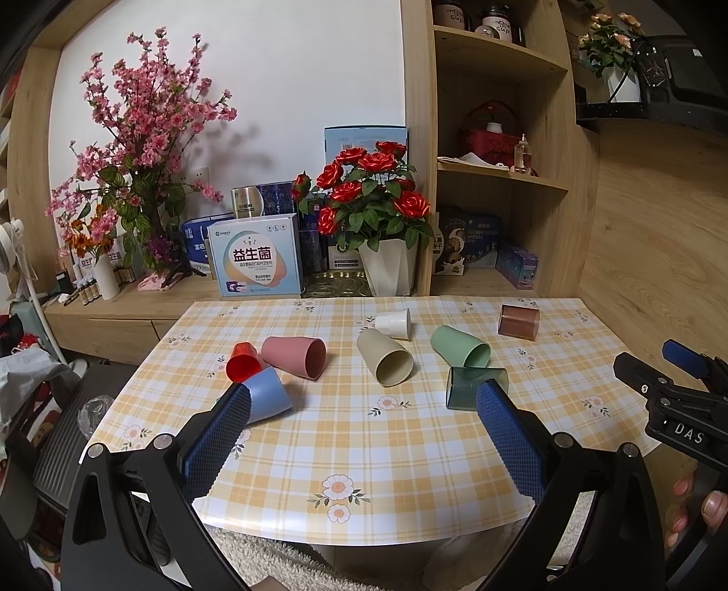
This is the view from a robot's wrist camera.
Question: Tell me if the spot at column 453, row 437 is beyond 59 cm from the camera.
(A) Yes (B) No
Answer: (B) No

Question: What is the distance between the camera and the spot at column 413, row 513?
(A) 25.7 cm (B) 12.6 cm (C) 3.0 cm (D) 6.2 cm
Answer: (A) 25.7 cm

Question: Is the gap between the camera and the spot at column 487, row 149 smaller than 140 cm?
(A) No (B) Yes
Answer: (B) Yes

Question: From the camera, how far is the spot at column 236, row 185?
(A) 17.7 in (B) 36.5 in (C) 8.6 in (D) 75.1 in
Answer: (B) 36.5 in

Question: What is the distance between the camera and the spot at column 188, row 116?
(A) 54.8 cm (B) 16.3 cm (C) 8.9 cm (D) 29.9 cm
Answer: (A) 54.8 cm

